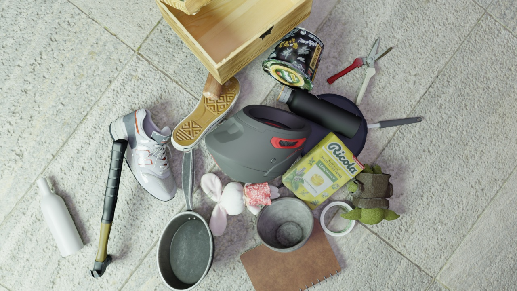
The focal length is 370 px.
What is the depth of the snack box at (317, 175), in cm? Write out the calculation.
Endpoints: (295, 195), (348, 148)
True size ≈ 17.9 cm
Apparent size = √((348 - 295)² + (195 - 148)²) = 71 px
Depth = focal length × true size / apparent size = 370 × 17.9 / 71 = 93.3 cm
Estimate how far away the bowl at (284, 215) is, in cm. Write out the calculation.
Endpoints: (256, 224), (313, 224)
True size ≈ 14.3 cm
Apparent size = 313 - 256 = 57 px
Depth = focal length × true size / apparent size = 370 × 14.3 / 57 = 92.8 cm
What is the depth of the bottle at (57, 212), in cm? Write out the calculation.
Endpoints: (39, 178), (74, 253)
True size ≈ 20.2 cm
Apparent size = √((74 - 39)² + (253 - 178)²) = 83 px
Depth = focal length × true size / apparent size = 370 × 20.2 / 83 = 90.0 cm
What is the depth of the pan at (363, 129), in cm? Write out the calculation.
Endpoints: (318, 96), (422, 119)
True size ≈ 28.1 cm
Apparent size = √((422 - 318)² + (119 - 96)²) = 107 px
Depth = focal length × true size / apparent size = 370 × 28.1 / 107 = 97.2 cm
